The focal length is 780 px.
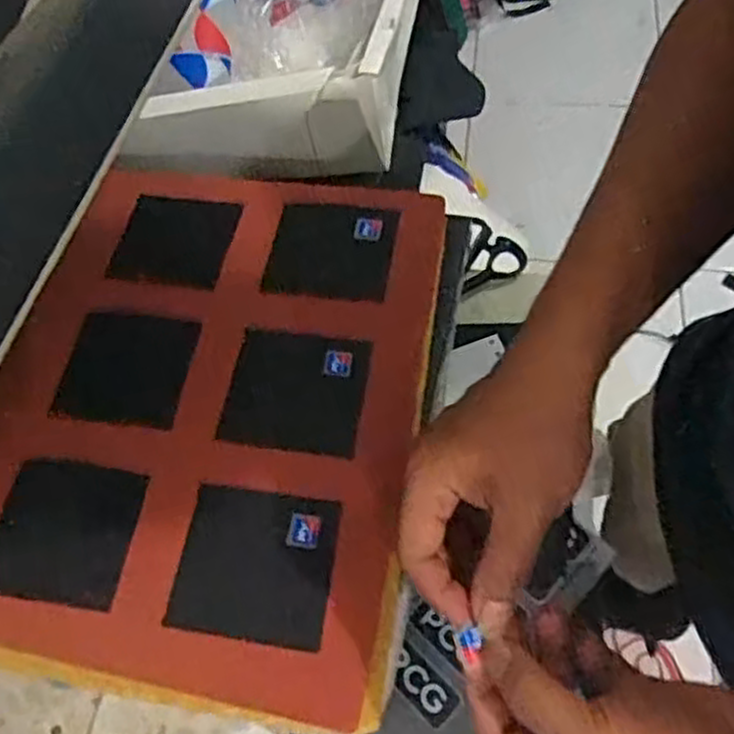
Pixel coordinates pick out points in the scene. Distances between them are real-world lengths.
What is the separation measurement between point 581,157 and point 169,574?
4.208 ft

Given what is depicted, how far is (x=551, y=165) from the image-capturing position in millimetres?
1531

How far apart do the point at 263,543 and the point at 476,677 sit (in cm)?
18.4

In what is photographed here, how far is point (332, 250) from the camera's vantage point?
2.041 ft

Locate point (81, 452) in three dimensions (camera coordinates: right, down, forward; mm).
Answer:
(-206, 60, 568)

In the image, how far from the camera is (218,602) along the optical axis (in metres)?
0.508

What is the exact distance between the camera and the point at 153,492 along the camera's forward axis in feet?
1.780

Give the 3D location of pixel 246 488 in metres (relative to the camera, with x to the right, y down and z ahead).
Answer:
(-0.081, 0.079, 0.537)

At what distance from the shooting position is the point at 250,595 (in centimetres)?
50.8

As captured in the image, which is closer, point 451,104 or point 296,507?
point 296,507

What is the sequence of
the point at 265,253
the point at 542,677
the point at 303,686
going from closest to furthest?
1. the point at 542,677
2. the point at 303,686
3. the point at 265,253

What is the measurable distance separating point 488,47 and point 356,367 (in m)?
1.350

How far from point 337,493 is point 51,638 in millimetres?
202

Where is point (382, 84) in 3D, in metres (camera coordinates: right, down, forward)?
(0.015, -0.261, 0.693)

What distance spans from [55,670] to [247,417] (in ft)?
0.639

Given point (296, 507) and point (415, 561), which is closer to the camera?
point (415, 561)

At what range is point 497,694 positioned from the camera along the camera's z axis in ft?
1.243

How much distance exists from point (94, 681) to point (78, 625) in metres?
0.034

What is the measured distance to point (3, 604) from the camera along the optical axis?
20.62 inches

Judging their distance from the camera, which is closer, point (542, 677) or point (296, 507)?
point (542, 677)

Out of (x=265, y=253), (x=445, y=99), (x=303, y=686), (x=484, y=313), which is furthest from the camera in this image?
(x=445, y=99)

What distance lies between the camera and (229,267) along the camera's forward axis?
0.632 meters

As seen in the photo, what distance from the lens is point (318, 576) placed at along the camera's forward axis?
1.673 ft
